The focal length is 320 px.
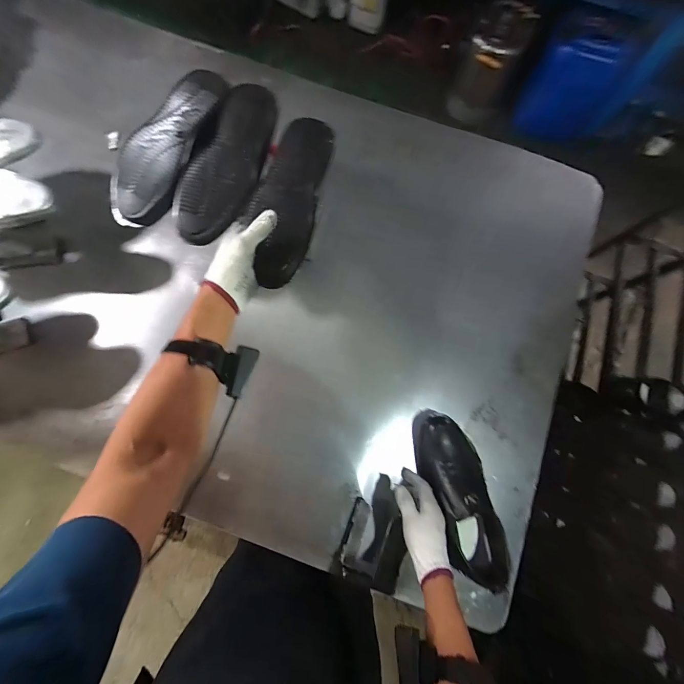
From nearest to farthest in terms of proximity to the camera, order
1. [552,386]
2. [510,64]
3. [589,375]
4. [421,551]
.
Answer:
[421,551] → [552,386] → [589,375] → [510,64]

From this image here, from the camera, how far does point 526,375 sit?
2.164ft

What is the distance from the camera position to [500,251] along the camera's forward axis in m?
0.770

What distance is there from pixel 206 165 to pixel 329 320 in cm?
36.2

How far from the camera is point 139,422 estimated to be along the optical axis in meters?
0.334

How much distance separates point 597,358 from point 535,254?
606 millimetres

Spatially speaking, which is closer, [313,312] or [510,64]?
[313,312]

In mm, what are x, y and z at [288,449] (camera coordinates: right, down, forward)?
(-113, 227, 675)

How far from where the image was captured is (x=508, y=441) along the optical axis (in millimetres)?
645

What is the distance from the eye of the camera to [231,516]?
61.6cm

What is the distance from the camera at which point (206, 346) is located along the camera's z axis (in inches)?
16.09

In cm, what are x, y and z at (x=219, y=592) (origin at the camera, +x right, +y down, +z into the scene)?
(-20.8, 42.5, 54.1)

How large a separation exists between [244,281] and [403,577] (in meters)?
0.595

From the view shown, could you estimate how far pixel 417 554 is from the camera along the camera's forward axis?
493 mm

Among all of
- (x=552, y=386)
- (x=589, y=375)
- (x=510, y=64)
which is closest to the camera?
(x=552, y=386)

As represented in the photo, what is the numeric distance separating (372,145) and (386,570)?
906 millimetres

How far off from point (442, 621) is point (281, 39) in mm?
2243

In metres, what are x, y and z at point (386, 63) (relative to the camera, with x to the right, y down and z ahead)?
(0.222, -1.382, 1.579)

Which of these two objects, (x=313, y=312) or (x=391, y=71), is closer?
(x=313, y=312)

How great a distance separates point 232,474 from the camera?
0.639m

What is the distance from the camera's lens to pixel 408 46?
152.3 cm

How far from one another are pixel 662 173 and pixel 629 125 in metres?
0.333

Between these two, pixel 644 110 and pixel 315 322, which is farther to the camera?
pixel 644 110
